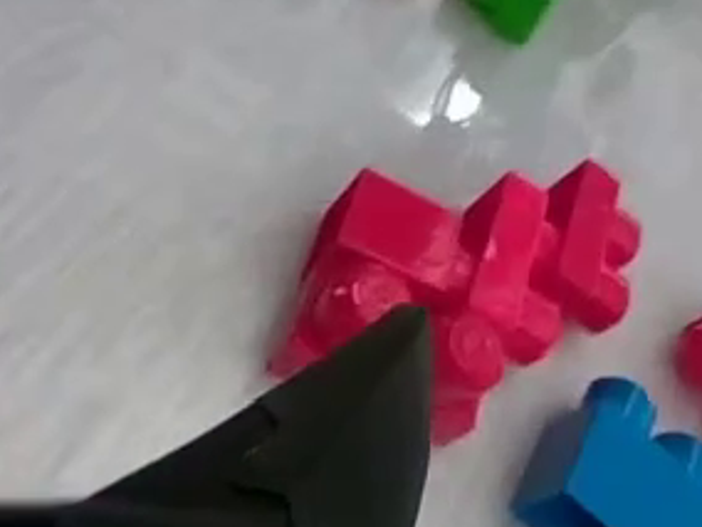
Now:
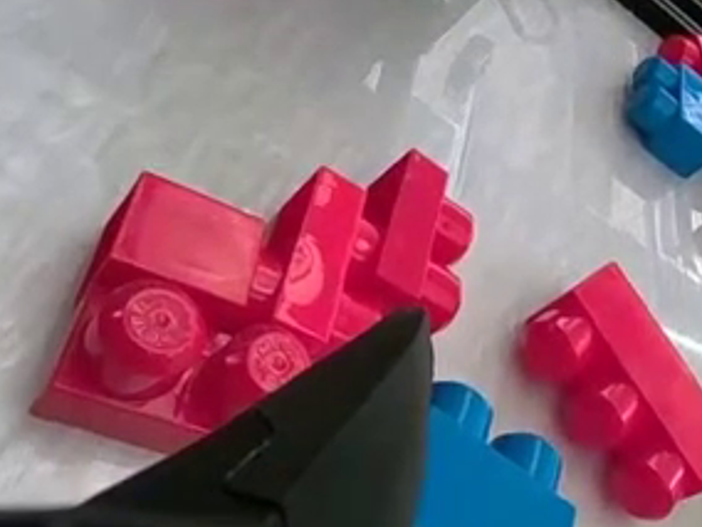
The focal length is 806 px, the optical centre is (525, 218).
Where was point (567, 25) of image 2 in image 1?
out of view
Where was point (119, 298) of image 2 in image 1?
[343, 277]
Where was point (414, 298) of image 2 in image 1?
[589, 296]
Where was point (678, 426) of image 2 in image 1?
out of view
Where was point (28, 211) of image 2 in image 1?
[266, 197]
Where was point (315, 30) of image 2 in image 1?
[500, 44]
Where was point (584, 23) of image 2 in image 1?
out of view
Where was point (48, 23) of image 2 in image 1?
[282, 34]
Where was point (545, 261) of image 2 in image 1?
out of view
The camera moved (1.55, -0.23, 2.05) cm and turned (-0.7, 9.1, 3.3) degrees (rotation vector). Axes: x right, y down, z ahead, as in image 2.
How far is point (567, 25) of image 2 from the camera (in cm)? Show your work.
In image 1: out of view, so can't triangulate
Depth by eye ≈ 51.1 cm
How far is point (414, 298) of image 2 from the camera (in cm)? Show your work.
In image 1: (589, 296)
Lens distortion: small
With the camera's turn undone = (589, 296) rotated by (0.7, -9.1, -3.3) degrees = (465, 286)
Parallax in x = 465 - 414 = 51 px
Pixels from centre = 465 - 525 = -60 px
Depth = (focal length * move right - pixels from centre * move ahead) / parallax = (806 * 1.55 - (-60) * 2.05) / 51 = (1249.3 - (-123)) / 51 = 1372.3 / 51 = 26.9 cm
